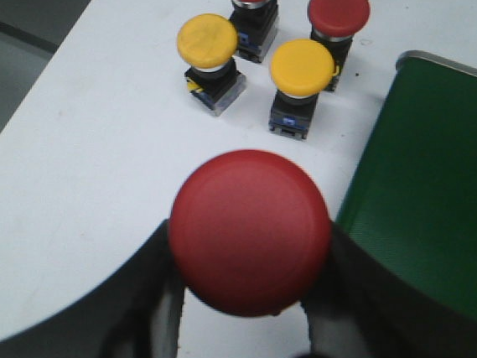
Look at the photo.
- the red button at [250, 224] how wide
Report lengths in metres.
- Approximately 0.039 m.
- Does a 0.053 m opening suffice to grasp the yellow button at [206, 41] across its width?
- Yes.
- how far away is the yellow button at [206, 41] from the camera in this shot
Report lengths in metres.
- Approximately 0.253 m.
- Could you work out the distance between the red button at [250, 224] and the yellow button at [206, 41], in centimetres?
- Approximately 17.7 cm.
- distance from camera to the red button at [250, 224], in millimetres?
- Approximately 99 mm.
